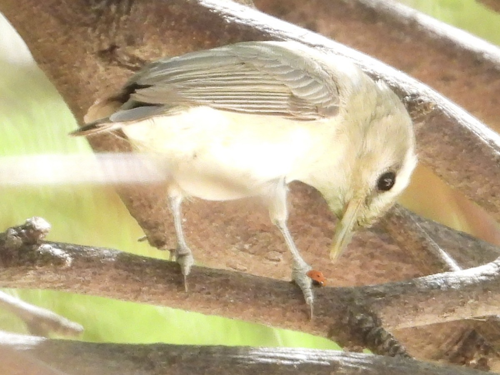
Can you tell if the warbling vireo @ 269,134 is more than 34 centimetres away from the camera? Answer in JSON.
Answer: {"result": false}
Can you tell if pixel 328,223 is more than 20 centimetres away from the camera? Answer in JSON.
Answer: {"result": true}
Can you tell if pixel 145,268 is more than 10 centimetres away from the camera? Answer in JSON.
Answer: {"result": true}
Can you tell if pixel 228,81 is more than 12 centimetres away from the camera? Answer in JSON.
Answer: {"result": true}
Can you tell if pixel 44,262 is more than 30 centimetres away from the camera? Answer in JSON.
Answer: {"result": false}
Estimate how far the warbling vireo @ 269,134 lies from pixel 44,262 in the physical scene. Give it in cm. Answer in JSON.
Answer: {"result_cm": 6.7}
